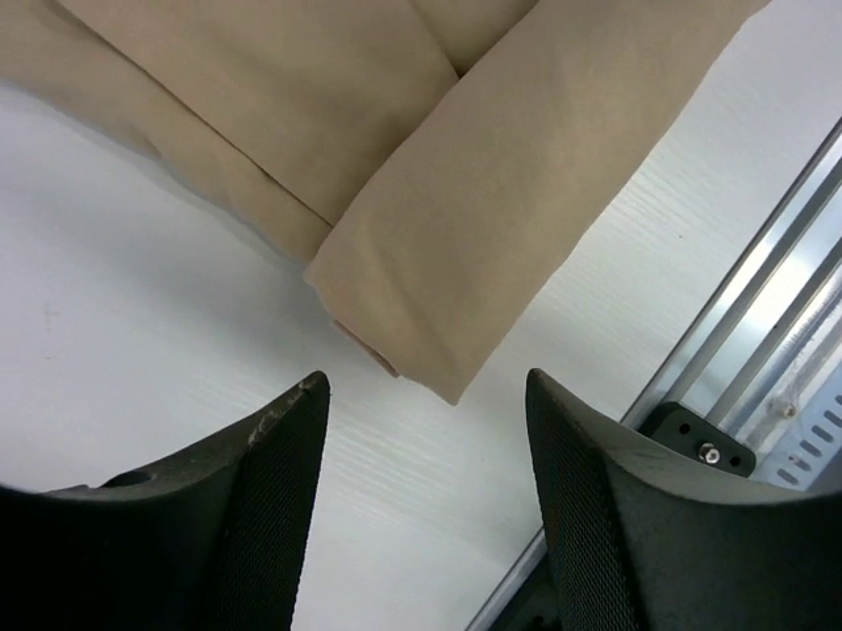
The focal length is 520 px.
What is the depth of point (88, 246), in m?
0.236
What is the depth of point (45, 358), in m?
0.245
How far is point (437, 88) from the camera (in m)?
0.226
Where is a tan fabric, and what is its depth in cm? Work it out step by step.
Position in the image: (475, 210)
Edges: (454, 88), (605, 204)
Size in pixels = sqrt((605 - 454)^2 + (204 - 88)^2) = 190 px
True size: about 7.8 cm
Distance from the camera = focal length * true size / size in pixels = 520 * 7.8 / 190 = 21.3 cm
